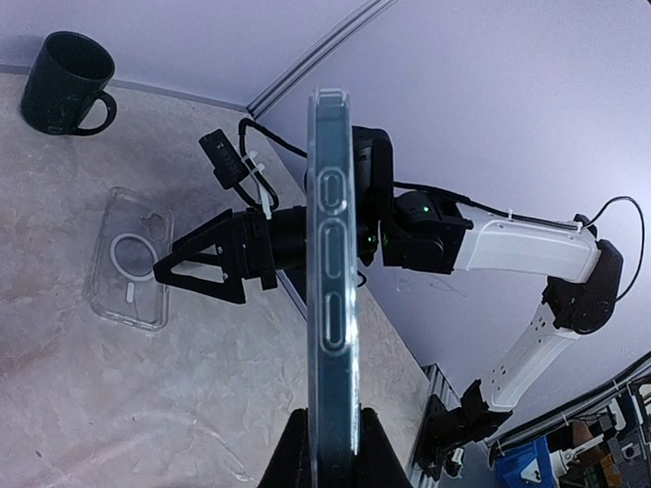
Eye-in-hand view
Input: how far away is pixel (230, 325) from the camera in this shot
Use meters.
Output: 0.382 meters.
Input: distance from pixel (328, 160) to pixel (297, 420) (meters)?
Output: 0.058 meters.
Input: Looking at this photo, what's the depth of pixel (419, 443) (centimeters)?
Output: 52.9 centimeters.
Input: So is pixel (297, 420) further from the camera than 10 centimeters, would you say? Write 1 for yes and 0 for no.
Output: 0
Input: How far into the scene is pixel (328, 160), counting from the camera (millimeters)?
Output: 74 millimeters.
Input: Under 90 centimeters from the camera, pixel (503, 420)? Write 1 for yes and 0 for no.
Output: 1
